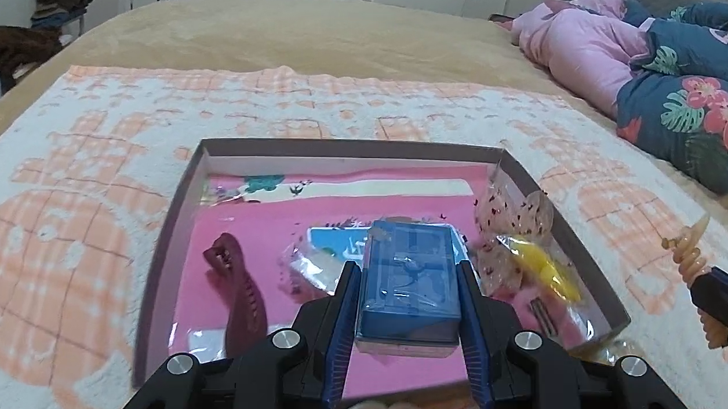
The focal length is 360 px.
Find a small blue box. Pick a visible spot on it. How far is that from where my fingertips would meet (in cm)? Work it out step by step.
Where the fingertips would meet: pixel (404, 280), depth ≈ 13.1 cm
Small blue box: pixel (410, 300), depth ≈ 9.9 cm
Ahead = object depth - fingertip depth = 9.9 - 13.1 = -3.2 cm
Right of the fingertips ≈ 0.2 cm
Down from the fingertips ≈ -0.2 cm
Total distance = √(ahead² + right² + down²) = √((-3.2)² + 0.2² + (-0.2)²) = 3.2 cm
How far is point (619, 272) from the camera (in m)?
0.29
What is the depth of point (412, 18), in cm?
128.0
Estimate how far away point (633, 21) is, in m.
1.19
